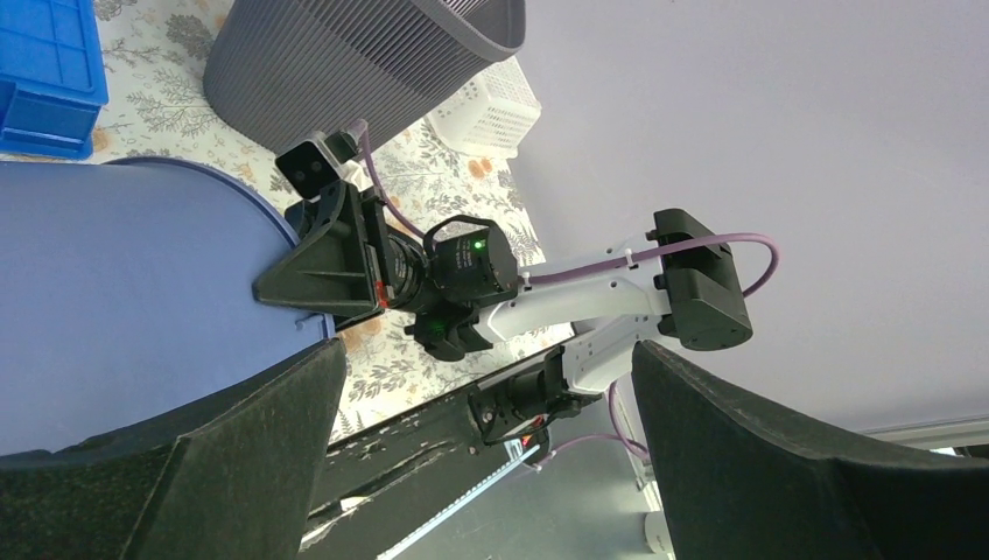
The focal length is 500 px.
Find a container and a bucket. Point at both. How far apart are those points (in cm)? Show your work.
Container: pixel (321, 63), depth: about 48.6 cm
Bucket: pixel (121, 352), depth: about 21.9 cm
Offset in the image plane: about 24.6 cm
Depth offset = 48.6 - 21.9 = 26.7 cm
Straight-line distance = sqrt(offset in the image plane^2 + depth offset^2) = sqrt(24.6^2 + 26.7^2) = 36.3 cm
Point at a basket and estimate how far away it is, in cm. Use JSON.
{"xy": [482, 121], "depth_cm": 85.8}
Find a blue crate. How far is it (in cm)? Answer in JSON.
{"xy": [53, 78], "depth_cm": 38.1}
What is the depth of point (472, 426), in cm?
68.4
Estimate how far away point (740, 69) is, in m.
0.803
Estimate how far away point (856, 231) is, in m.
0.752
